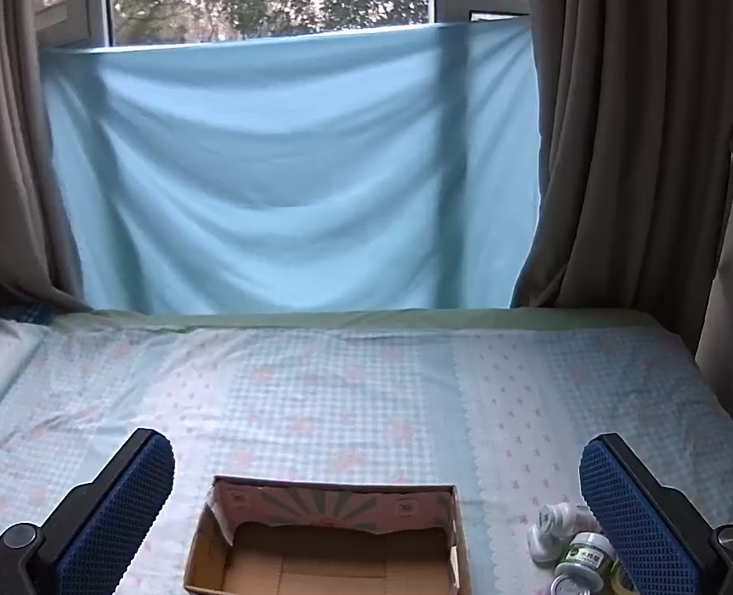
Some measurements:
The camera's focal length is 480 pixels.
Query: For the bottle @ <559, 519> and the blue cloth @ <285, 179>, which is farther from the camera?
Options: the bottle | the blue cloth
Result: the blue cloth
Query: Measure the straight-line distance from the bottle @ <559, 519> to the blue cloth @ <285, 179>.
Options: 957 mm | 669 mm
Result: 957 mm
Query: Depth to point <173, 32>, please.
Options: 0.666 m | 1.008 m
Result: 1.008 m
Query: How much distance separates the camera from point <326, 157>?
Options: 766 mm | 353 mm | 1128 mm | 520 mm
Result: 1128 mm
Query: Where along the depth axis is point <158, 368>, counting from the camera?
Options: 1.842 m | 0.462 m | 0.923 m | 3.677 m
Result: 0.923 m
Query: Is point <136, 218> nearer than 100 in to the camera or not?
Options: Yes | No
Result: Yes
